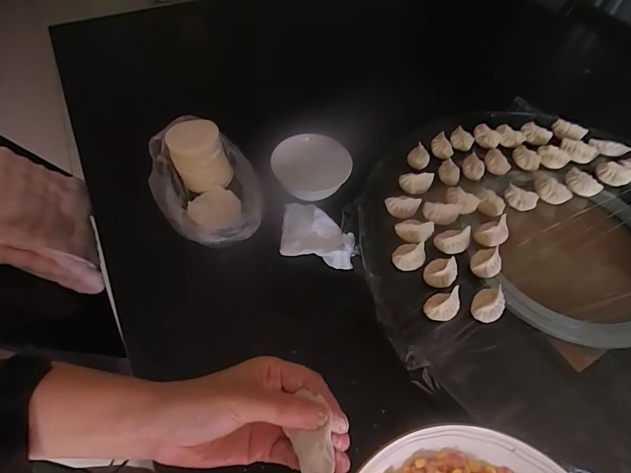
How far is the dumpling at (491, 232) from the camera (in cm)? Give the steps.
Opposite edges: (473, 237), (506, 220)
Actual span ≈ 5.3 cm
Apparent span = √((506 - 473)² + (237 - 220)²) = 37 px
Focal length ≈ 390 px
Depth = focal length · actual span / apparent span = 390 · 5.3 / 37 = 55.9 cm
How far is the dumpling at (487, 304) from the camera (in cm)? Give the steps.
Opposite edges: (488, 288), (487, 323)
Actual span ≈ 4.4 cm
Apparent span = √((488 - 487)² + (323 - 288)²) = 35 px
Depth = focal length · actual span / apparent span = 390 · 4.4 / 35 = 49.0 cm
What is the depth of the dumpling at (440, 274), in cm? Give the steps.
Opposite edges: (423, 272), (457, 272)
Actual span ≈ 4.5 cm
Apparent span = 457 - 423 = 34 px
Depth = focal length · actual span / apparent span = 390 · 4.5 / 34 = 51.6 cm
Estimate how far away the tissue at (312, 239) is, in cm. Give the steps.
Opposite edges: (280, 238), (354, 238)
Actual span ≈ 10.9 cm
Apparent span = 354 - 280 = 74 px
Depth = focal length · actual span / apparent span = 390 · 10.9 / 74 = 57.4 cm
